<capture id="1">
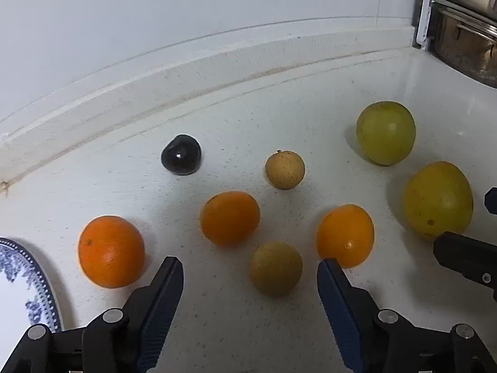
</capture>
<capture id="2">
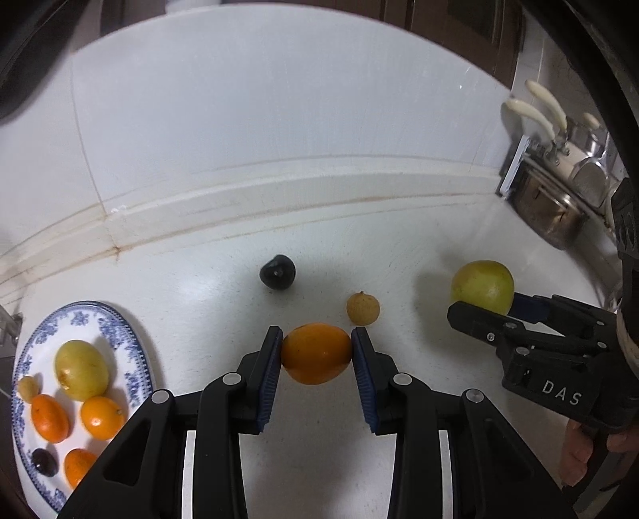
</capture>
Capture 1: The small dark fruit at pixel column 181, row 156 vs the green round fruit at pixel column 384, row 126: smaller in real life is the small dark fruit.
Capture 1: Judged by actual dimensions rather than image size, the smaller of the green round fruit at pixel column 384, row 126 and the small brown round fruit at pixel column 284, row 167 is the small brown round fruit.
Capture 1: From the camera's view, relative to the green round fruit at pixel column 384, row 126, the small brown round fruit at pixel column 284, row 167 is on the left.
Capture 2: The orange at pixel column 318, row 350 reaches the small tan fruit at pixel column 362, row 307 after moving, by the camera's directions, 3.4 centimetres to the right, 0.8 centimetres up and 7.7 centimetres forward.
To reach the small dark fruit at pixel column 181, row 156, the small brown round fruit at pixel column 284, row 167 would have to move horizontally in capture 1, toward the left.
